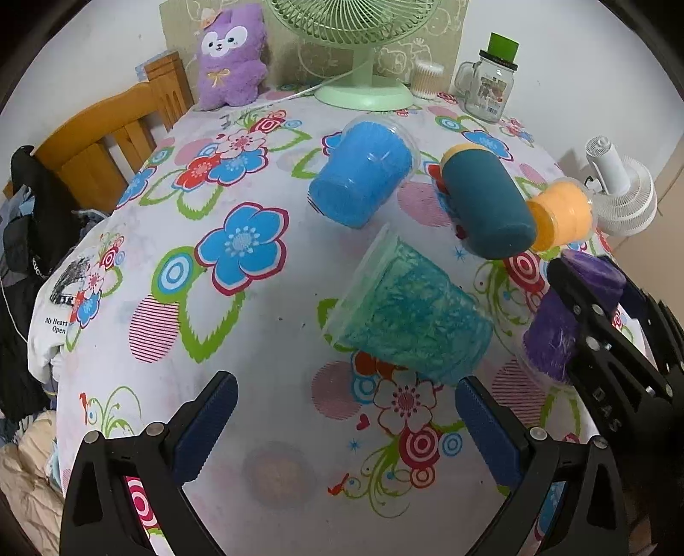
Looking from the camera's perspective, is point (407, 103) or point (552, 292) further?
point (407, 103)

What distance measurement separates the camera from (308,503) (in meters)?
0.125

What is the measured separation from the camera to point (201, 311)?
179 mm

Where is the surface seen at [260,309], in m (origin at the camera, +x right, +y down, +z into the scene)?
(-0.060, 0.008, 0.182)

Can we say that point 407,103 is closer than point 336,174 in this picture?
No

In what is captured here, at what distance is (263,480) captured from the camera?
0.427 ft

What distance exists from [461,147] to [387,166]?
0.299ft

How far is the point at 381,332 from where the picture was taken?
122mm

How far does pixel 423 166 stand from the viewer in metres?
0.263

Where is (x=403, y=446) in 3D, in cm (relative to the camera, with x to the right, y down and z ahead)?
(3.7, 9.3, 14.3)

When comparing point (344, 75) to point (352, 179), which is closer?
point (352, 179)

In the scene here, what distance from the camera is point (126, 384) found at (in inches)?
5.82

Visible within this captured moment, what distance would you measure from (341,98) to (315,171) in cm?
20.0

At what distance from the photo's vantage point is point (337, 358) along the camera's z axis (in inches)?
6.61

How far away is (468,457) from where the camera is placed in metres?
0.138

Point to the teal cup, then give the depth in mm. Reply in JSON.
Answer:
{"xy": [411, 317], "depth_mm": 118}

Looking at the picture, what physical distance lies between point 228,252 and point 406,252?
150 mm

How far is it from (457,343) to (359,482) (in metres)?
0.102
